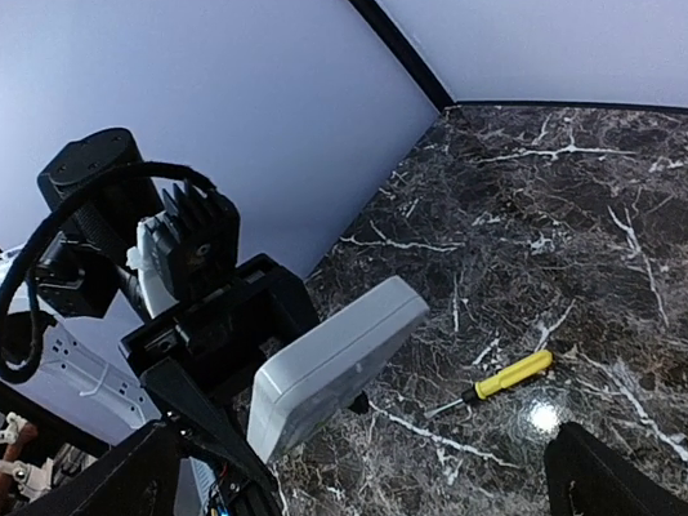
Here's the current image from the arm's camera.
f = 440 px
Question: how far is the yellow-handled screwdriver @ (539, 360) off the gripper centerline, left or right?
A. right 6.6 inches B. left 6.6 inches
Answer: A. right 6.6 inches

Question: What's the remaining forward stroke to the yellow-handled screwdriver?
A. 9.2 inches B. 19.7 inches
Answer: A. 9.2 inches

